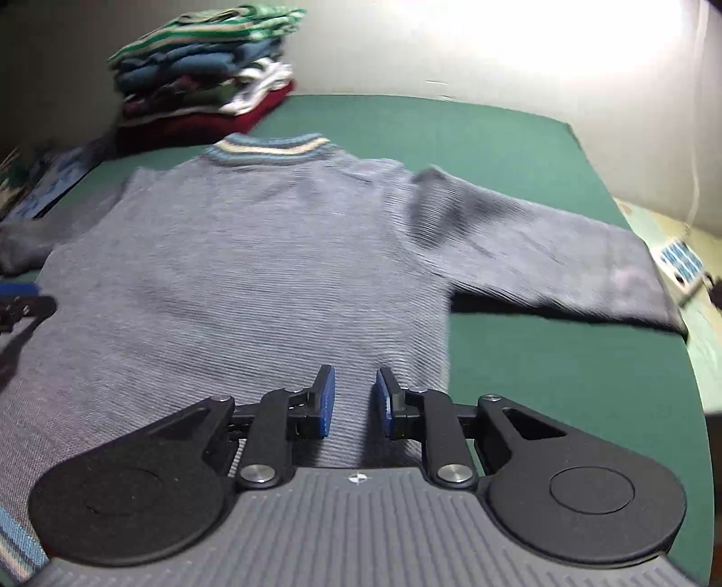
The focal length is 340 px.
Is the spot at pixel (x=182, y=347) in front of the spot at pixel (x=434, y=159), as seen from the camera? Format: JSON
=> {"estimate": true}
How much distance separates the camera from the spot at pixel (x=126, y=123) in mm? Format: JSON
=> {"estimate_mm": 390}
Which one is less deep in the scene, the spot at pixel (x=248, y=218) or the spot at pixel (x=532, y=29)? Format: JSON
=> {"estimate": "spot at pixel (x=248, y=218)"}
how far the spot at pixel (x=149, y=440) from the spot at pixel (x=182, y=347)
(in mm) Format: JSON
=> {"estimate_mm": 137}
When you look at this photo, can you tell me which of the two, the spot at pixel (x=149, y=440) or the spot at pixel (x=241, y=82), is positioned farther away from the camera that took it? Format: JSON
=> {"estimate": "spot at pixel (x=241, y=82)"}
